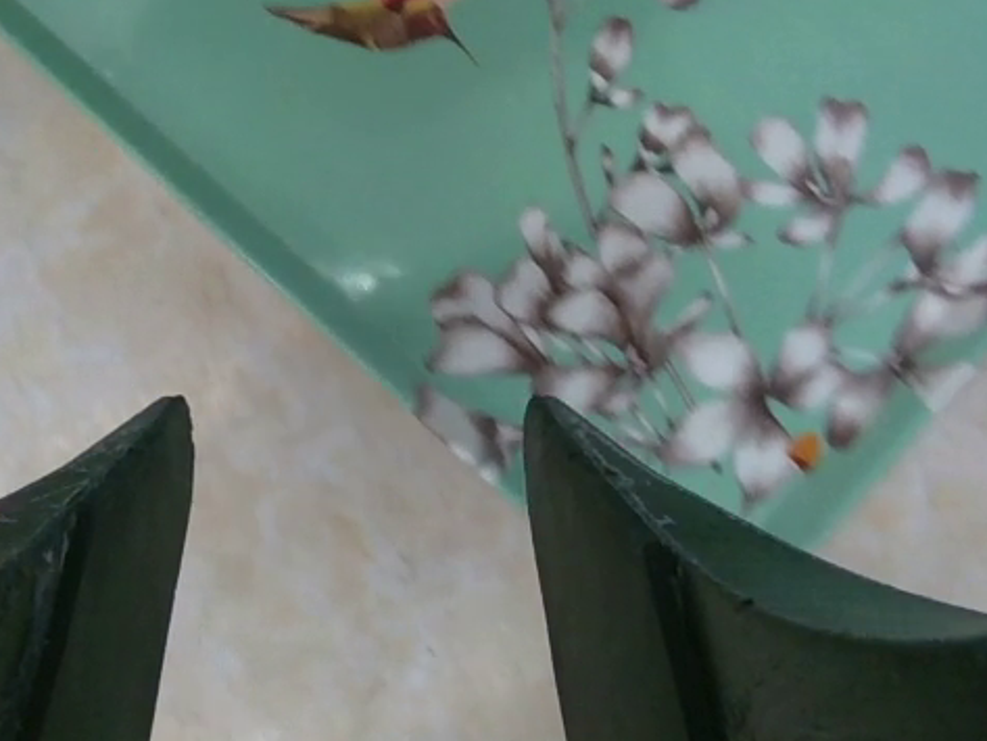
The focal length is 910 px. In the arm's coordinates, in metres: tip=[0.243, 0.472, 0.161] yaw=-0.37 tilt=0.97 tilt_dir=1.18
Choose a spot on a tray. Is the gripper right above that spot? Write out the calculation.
Tray: at (704, 207)
Where the gripper would land: (353, 395)
Gap right in the image ≈ 0.112 m
Gap up in the image ≈ 0.060 m
Image right, in the arm's axes = (cos(yaw), sin(yaw)) = (cos(-0.37), sin(-0.37)) = (0.932, -0.362)
Image up, in the arm's axes = (-sin(yaw), cos(yaw)) = (0.362, 0.932)
Move = gap right × image right + gap up × image up = 0.112 × (0.932, -0.362) + 0.060 × (0.362, 0.932) = (0.126, 0.015) m
New position = tip + move = (0.243, 0.472) + (0.126, 0.015) = (0.369, 0.487) m
Distance to move = √(0.126² + 0.015²) = 0.127 m
Lined up (within 0.02 m)? 0.127 ≥ 0.02, so no
